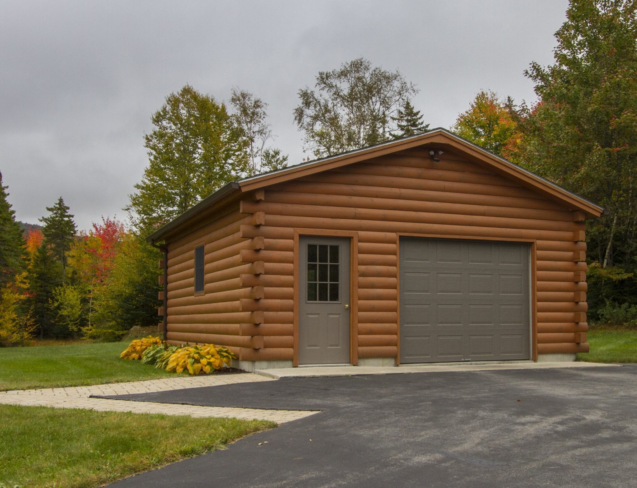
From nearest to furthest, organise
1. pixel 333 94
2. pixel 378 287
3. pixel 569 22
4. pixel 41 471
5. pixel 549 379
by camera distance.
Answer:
pixel 41 471 < pixel 549 379 < pixel 378 287 < pixel 569 22 < pixel 333 94

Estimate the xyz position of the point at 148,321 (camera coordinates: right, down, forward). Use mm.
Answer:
(-8494, 3863, 31406)

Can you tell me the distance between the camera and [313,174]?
35.2ft

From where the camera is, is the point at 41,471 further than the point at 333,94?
No

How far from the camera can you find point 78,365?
12281 millimetres

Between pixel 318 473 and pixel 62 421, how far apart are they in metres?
3.01

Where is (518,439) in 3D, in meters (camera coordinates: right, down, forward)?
(1.70, 1.67, 5.36)

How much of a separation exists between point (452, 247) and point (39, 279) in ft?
136

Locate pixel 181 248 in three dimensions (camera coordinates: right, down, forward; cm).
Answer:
(-333, 11, 1533)

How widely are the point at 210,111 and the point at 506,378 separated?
84.9 feet

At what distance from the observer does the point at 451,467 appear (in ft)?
14.9

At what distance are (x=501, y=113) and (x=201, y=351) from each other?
30.1 metres

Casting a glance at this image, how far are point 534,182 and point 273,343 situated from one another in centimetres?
586

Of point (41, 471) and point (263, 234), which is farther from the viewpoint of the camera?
point (263, 234)

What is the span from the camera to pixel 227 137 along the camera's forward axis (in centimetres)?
3244

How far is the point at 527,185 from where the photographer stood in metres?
12.2

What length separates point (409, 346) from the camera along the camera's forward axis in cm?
1141

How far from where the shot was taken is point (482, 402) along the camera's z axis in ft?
23.5

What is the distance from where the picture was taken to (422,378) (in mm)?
9383

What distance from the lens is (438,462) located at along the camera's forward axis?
15.3 ft

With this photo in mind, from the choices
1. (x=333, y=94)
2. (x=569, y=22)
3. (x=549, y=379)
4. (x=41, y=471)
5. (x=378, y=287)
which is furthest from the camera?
(x=333, y=94)

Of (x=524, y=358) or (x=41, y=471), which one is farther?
(x=524, y=358)

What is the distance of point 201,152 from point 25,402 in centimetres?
2532
